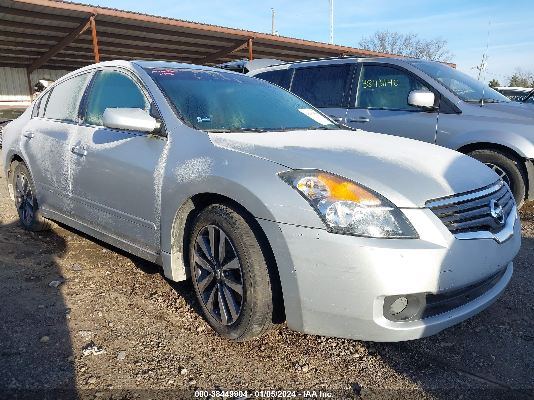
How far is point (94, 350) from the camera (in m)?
2.207
